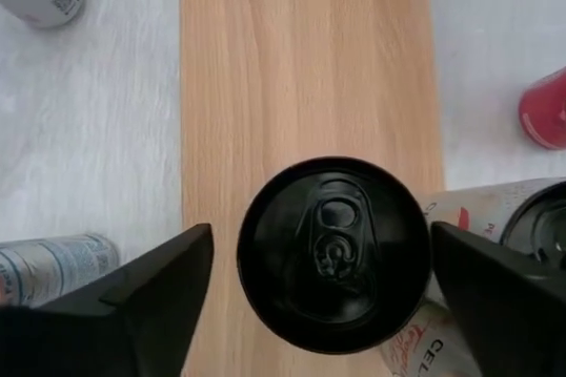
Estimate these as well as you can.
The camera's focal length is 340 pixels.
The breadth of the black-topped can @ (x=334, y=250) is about 6 centimetres.
